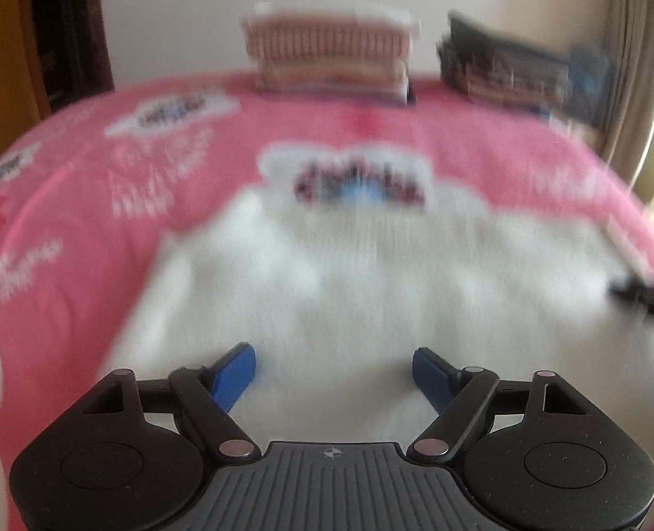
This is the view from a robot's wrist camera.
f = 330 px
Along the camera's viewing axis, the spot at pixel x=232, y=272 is 19.4 cm out.
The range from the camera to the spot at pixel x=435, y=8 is 106.7 cm.
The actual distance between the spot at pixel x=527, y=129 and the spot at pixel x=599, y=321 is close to 48.8 cm.
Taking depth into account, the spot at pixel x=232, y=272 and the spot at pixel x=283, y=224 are 7.0 cm apart.
